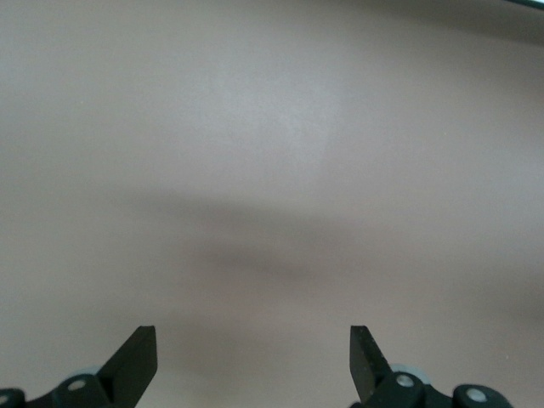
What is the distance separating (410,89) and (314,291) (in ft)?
1.174

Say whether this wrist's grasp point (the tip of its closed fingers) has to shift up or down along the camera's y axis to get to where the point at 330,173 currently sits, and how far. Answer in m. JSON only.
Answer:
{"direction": "up", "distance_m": 0.116}

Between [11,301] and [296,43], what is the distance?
0.617m

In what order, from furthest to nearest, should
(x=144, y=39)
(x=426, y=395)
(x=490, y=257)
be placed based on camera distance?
(x=490, y=257) → (x=144, y=39) → (x=426, y=395)

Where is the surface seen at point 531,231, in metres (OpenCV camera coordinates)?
(0.434, 0.040, 0.552)

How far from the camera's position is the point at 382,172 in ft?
1.733

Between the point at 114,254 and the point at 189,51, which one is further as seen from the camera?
the point at 114,254

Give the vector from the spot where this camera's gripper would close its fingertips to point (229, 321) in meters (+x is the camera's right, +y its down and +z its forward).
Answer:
(-0.065, 0.131, 0.392)

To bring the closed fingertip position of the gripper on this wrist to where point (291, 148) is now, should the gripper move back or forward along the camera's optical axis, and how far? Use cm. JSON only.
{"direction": "forward", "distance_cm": 35.4}

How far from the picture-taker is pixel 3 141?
501mm

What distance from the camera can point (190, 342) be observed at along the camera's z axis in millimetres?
559

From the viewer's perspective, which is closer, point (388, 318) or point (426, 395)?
point (426, 395)

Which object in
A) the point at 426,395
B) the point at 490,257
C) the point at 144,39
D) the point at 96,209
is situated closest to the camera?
the point at 426,395

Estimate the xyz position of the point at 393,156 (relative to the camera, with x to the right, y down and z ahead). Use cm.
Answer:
(18.9, -8.1, 52.5)

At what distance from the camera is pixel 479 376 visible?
1.929 feet

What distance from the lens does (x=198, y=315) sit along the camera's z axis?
55.3 centimetres

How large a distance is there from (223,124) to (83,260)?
316 mm

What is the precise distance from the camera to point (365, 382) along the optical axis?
12.5 centimetres

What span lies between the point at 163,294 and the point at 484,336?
1.848ft

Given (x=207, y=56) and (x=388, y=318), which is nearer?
(x=207, y=56)

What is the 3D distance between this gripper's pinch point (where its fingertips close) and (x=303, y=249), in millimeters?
383

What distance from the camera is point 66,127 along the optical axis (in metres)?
0.502

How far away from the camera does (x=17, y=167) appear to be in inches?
19.99

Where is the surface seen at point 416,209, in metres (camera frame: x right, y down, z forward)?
(0.232, 0.003, 0.539)

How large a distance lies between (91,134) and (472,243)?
0.641 meters

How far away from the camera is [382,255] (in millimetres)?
549

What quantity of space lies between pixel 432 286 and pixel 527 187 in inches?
8.90
